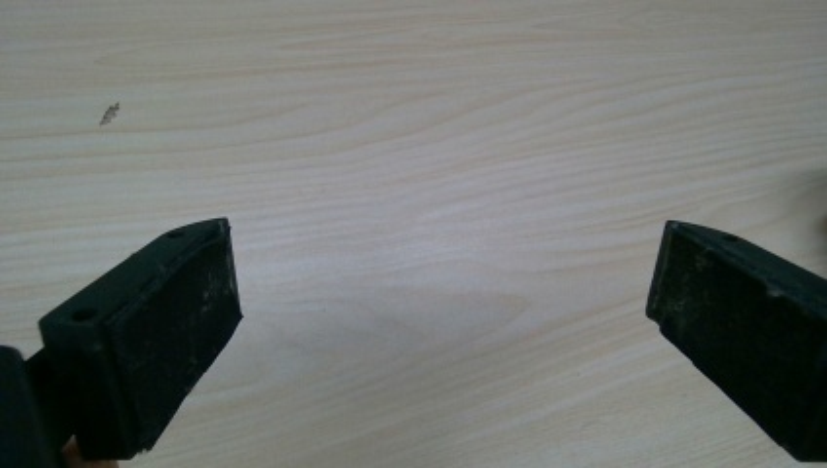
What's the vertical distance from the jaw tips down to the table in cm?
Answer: The tips are 9.3 cm up.
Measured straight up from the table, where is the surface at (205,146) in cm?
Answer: Its height is 0.0 cm.
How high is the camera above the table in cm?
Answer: The camera is at 19.2 cm.
